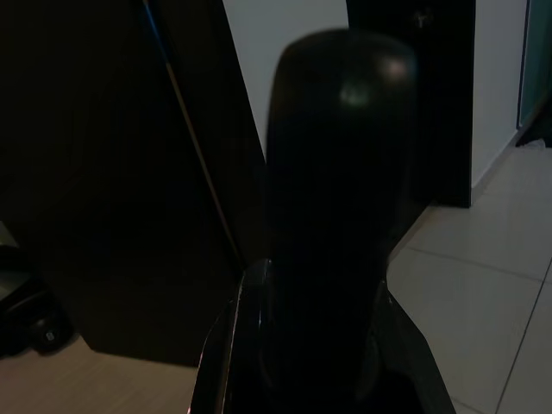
Input: camera to the spot at (548, 293) distance pls
Use centimetres. Return JSON.
Output: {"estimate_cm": 109.1}
Input: camera to the spot at (210, 145) distance pls
Use centimetres. Return JSON.
Output: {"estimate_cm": 73.2}
Input: So how much further back is the spot at (235, 233) than the spot at (166, 20), then? Use centimetres. Return JSON.
Output: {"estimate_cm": 19.0}
Input: what depth is the spot at (204, 373) at
Use centimetres. Return JSON.
Output: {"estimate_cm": 6.5}
Input: What's the z-distance of the spot at (519, 373) from the camera? Use centimetres. Return JSON.
Output: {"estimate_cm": 90.3}
